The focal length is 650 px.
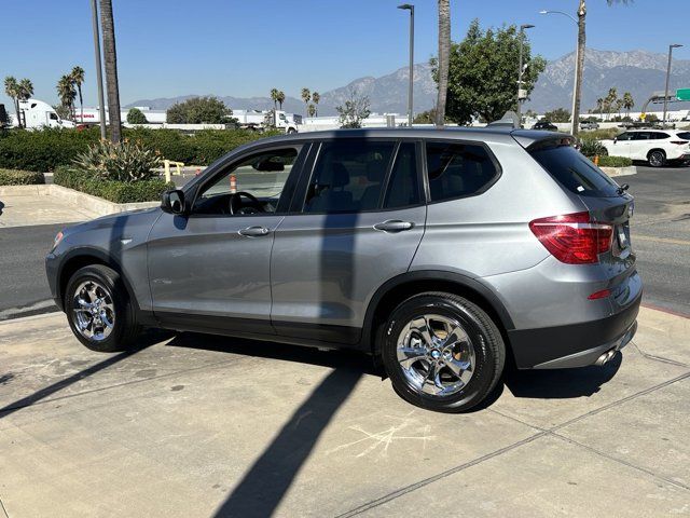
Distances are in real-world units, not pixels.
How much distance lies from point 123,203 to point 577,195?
12.2 meters

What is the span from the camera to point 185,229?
196 inches

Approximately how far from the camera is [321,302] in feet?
14.6

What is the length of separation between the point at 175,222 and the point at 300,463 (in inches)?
90.5

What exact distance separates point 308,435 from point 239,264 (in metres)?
1.40

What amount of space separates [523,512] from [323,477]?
1022mm

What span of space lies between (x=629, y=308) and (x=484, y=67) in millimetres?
39560

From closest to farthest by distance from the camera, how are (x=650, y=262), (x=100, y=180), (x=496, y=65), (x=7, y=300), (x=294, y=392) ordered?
(x=294, y=392), (x=7, y=300), (x=650, y=262), (x=100, y=180), (x=496, y=65)

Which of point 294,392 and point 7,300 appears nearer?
point 294,392

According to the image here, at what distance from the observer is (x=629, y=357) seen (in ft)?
17.2

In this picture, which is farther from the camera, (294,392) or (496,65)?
(496,65)

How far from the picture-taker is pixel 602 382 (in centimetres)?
473

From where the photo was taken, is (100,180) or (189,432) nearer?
(189,432)

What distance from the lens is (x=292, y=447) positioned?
377 cm

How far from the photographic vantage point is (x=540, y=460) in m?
3.57

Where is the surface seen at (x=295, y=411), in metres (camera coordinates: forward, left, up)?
(4.26, 0.32, -1.00)

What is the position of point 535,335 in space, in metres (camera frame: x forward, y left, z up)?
(3.87, -1.13, -0.45)

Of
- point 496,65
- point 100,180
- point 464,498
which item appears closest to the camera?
point 464,498

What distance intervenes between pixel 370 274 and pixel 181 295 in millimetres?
1657

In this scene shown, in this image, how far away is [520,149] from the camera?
404 centimetres

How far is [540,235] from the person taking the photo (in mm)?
3791

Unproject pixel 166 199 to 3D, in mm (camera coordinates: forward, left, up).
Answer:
(4965, 1366, 458)

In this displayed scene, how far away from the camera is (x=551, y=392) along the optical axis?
458 cm
